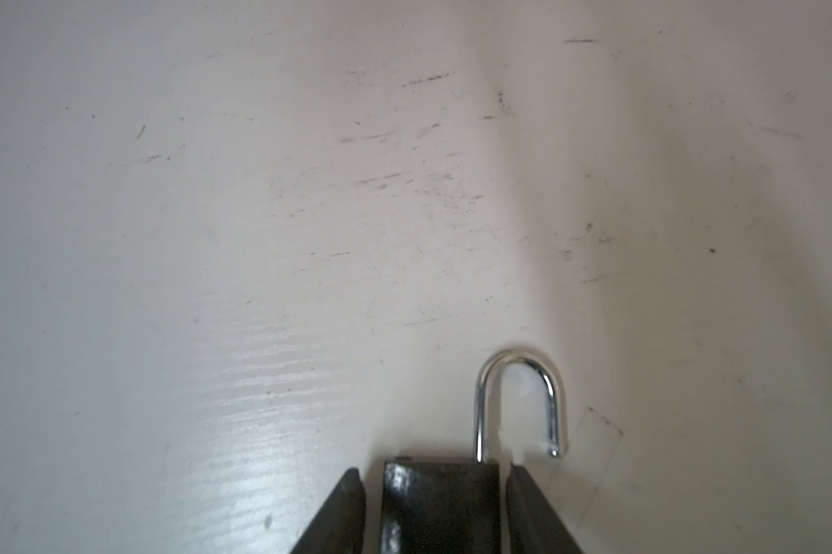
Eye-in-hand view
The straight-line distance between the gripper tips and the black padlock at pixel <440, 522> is 0.9 centimetres.
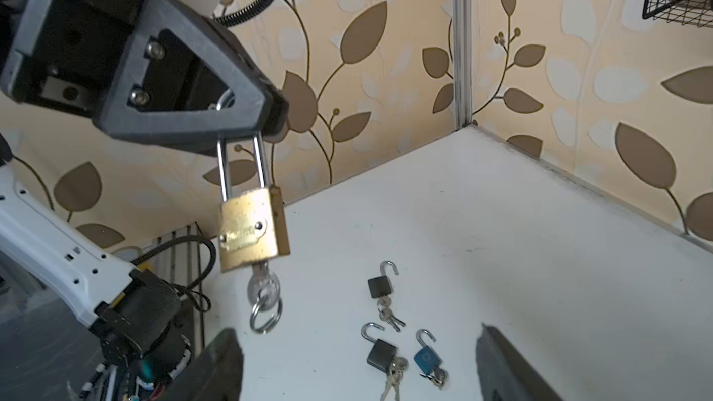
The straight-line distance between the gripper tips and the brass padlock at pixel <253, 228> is 5.8 centimetres.
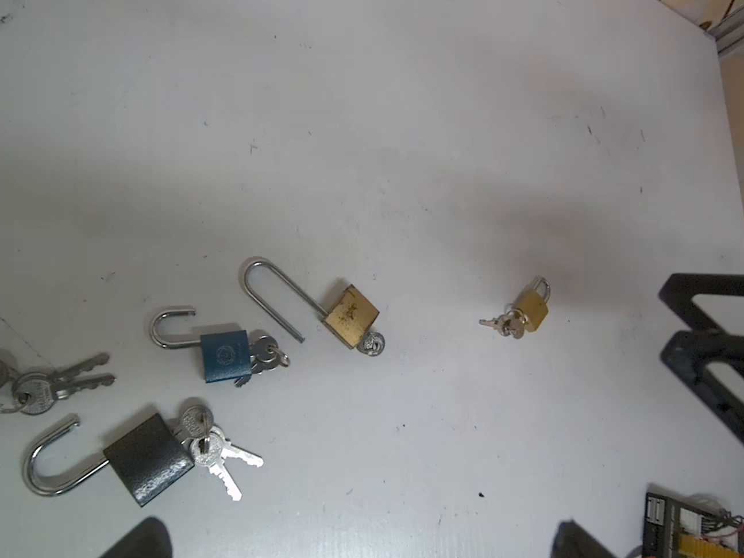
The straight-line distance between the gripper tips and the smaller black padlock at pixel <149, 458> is 13.7 centimetres.
